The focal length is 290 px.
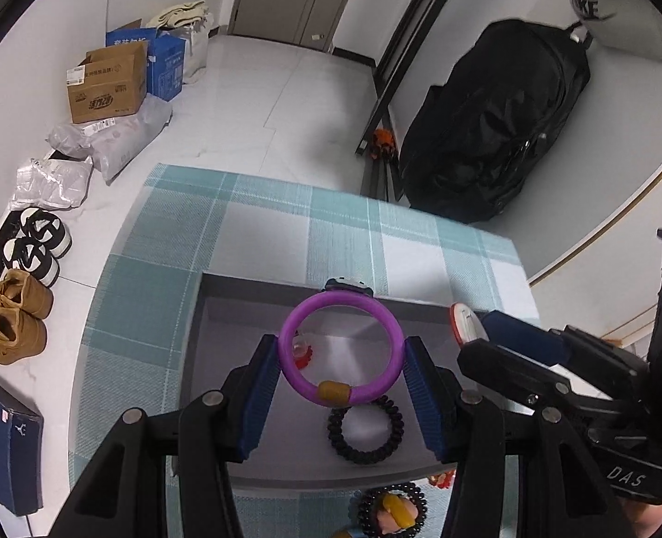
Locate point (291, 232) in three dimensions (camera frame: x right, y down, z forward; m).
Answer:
(-0.033, -0.031, 0.238)

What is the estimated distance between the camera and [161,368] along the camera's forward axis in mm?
148

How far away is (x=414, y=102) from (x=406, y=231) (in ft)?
3.141

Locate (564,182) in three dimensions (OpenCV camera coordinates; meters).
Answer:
(0.371, -0.141, 0.327)

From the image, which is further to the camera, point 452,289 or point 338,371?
point 452,289

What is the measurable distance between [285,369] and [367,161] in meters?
1.082

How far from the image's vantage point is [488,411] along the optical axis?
6.5cm

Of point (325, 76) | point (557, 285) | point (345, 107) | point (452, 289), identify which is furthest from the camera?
point (325, 76)

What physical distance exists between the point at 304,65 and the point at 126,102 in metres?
1.281

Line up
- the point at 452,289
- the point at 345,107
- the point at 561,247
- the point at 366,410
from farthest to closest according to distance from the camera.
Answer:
the point at 345,107 > the point at 561,247 > the point at 452,289 > the point at 366,410

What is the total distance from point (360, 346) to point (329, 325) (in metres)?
0.033

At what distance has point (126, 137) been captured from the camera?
0.644 meters

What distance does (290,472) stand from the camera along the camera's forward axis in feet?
0.455

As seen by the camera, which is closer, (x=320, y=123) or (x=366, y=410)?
(x=366, y=410)

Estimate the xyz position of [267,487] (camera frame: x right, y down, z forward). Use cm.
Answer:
(-2.6, 8.7, 8.7)

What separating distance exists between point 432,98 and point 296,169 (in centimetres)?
54.2

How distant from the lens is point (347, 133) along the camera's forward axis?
1.148 m

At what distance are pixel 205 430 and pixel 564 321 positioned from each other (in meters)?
0.520

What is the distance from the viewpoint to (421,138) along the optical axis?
49.8cm

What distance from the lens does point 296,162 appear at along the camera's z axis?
0.940 metres

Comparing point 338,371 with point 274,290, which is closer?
point 274,290

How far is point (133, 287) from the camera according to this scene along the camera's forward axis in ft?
0.546

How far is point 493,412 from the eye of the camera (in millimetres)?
64
